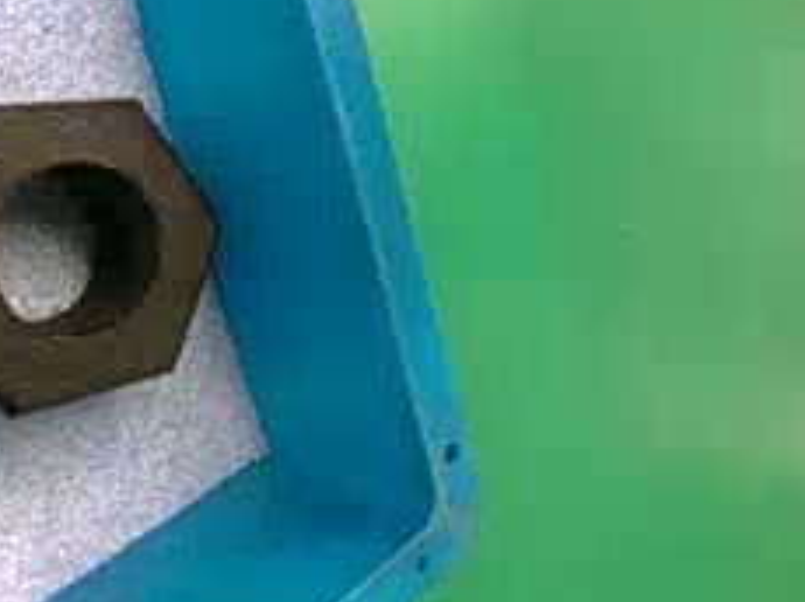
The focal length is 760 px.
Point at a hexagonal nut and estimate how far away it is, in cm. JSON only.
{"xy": [85, 145], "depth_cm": 23.2}
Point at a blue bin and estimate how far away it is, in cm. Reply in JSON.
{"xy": [327, 533], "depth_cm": 26.0}
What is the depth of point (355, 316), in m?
0.248
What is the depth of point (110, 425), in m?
0.271
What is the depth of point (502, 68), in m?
0.432
